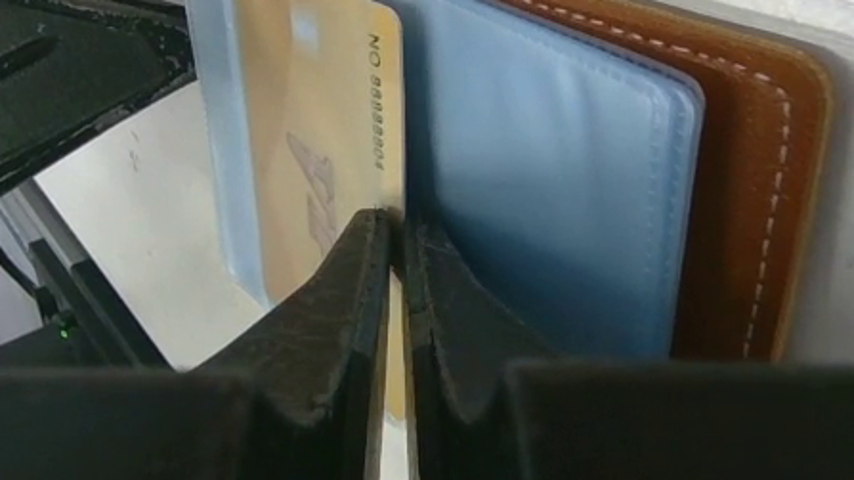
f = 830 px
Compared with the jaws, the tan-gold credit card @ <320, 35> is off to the left.
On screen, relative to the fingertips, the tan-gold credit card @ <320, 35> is higher.
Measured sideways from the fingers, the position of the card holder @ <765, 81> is 4.1 cm to the right.
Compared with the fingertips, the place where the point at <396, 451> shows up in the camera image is lower.
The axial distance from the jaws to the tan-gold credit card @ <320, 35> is 2.8 cm.
